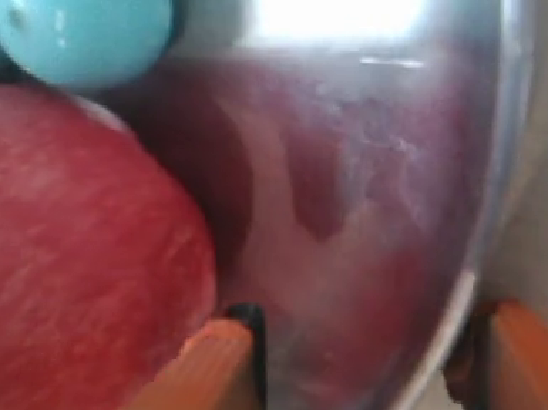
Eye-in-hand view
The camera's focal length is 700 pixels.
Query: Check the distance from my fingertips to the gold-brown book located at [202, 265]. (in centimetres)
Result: Not visible.
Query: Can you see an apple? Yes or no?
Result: Yes.
